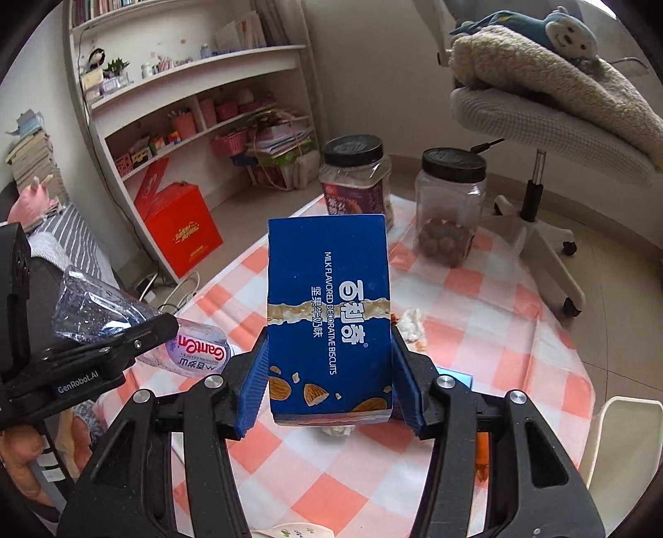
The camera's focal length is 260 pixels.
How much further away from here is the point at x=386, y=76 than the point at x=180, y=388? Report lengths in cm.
61.7 cm

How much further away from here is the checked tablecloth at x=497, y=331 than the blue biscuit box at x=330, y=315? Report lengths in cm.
16.2 cm

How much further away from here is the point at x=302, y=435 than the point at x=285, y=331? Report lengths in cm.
12.3 cm

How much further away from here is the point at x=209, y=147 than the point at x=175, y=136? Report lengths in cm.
28.1 cm

